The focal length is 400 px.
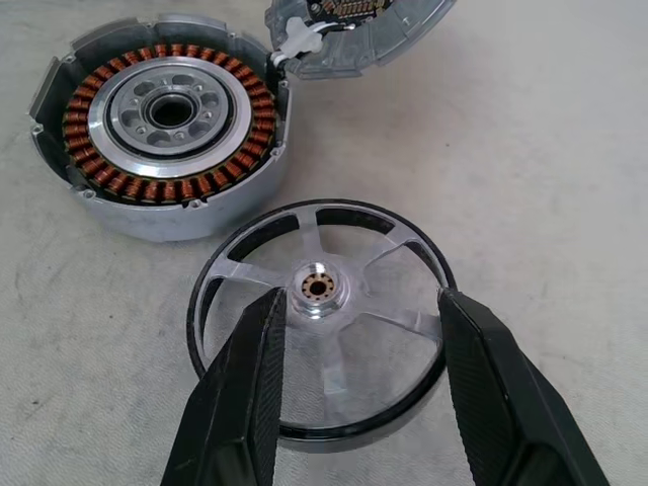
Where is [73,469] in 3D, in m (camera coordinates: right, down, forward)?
(-0.069, 0.064, 0.111)

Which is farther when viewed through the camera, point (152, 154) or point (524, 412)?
point (152, 154)

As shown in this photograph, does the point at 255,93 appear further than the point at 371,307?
Yes

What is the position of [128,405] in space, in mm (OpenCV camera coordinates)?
(-57, 50, 119)

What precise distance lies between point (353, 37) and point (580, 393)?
144 mm

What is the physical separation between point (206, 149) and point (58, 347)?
0.079 meters

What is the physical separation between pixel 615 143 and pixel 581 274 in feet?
0.263

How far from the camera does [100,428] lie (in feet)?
0.380

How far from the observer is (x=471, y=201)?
0.551 feet

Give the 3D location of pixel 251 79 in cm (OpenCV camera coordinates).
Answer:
(-2.6, -6.3, 15.7)

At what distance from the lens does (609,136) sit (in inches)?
7.68

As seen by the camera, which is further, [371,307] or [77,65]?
[77,65]

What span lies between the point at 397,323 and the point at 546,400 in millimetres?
45

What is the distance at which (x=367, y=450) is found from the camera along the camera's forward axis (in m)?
0.118

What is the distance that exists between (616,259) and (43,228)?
8.75 inches

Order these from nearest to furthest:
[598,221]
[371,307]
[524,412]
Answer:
[524,412] → [371,307] → [598,221]

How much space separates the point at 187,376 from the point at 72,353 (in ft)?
0.120

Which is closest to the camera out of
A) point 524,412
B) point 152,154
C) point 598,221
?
point 524,412

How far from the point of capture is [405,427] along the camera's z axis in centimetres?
12.3

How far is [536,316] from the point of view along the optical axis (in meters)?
0.148

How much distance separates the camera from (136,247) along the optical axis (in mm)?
142

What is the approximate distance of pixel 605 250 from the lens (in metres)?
0.165

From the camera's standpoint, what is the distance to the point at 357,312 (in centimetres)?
10.7
